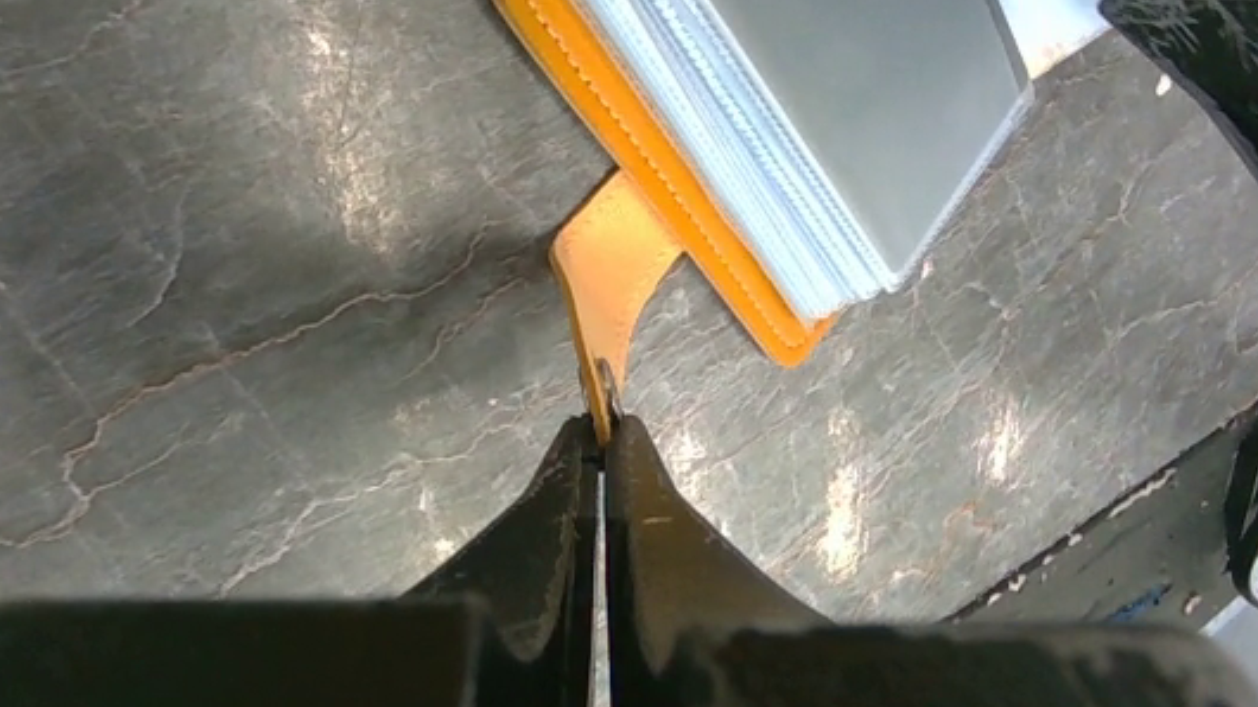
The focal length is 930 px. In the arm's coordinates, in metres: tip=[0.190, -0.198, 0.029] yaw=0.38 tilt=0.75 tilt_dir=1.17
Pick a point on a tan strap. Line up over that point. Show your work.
Tan strap: pixel (613, 252)
Where the gripper would land: (533, 392)
Error right in the image ≈ 0.016 m
Error up in the image ≈ 0.024 m
Image right, in the arm's axes = (cos(yaw), sin(yaw)) = (cos(0.38), sin(0.38)) = (0.929, 0.371)
Image up, in the arm's axes = (-sin(yaw), cos(yaw)) = (-0.371, 0.929)
Move = error right · image right + error up · image up = 0.016 · (0.929, 0.371) + 0.024 · (-0.371, 0.929) = (0.006, 0.028) m
Goal = tip + move = (0.190, -0.198) + (0.006, 0.028) = (0.196, -0.170) m
Distance to move = √(0.006² + 0.028²) = 0.029 m
Lined up before the move (within 0.02 m)? 0.029 ≥ 0.02, so no
